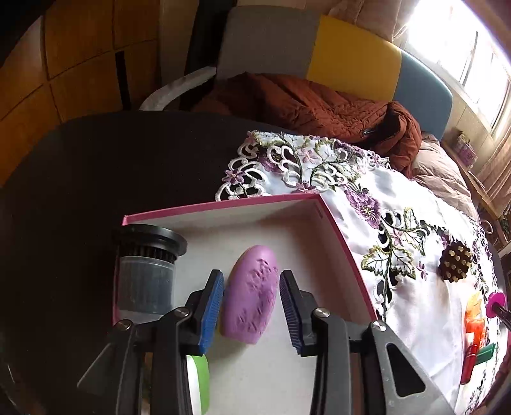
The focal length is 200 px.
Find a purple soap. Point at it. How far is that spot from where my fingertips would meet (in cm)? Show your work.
Where the fingertips would meet: pixel (250, 274), depth ~ 13.1 cm
Purple soap: pixel (252, 284), depth ~ 11.3 cm
Ahead = object depth - fingertip depth = 11.3 - 13.1 = -1.8 cm
Right of the fingertips ~ 0.1 cm
Down from the fingertips ~ 0.2 cm
Straight-line distance = sqrt(ahead**2 + right**2 + down**2) = sqrt((-1.8)**2 + 0.1**2 + 0.2**2) = 1.8 cm
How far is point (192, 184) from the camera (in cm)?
21.7
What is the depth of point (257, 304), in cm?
10.8
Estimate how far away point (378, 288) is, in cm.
16.5
